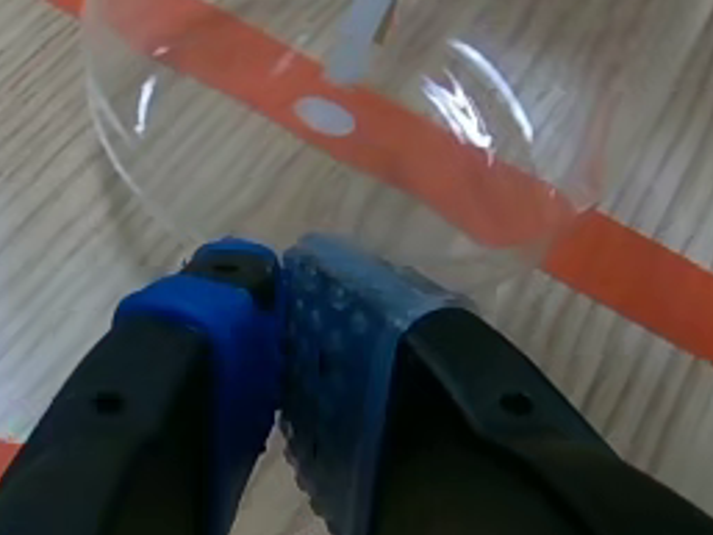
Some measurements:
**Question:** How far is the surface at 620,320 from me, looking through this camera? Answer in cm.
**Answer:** ~19.7 centimeters.

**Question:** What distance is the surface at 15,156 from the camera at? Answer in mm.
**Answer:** ~186 millimeters.

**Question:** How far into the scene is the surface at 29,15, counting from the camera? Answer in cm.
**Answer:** ~20.8 centimeters.

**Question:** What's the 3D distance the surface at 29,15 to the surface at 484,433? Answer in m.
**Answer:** ~0.142 meters.

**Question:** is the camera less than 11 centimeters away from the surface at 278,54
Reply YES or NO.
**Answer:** NO.

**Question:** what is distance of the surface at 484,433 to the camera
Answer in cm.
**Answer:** ~10.8 centimeters.

